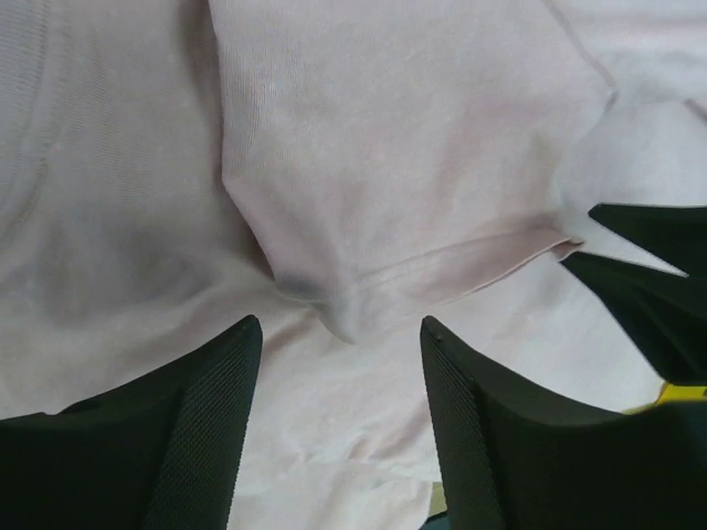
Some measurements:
pixel 631,359 range from camera: 44.3 cm
pixel 1,165 observed depth: 11.4 cm
more remote of pixel 565,335 and pixel 506,157: pixel 565,335
direct distance pixel 565,335–pixel 571,110: 18.4 cm
pixel 493,162 observed depth: 20.7 cm
sensor-to-pixel 571,110 distance: 22.1 cm
distance camera to pixel 370,297: 20.3 cm
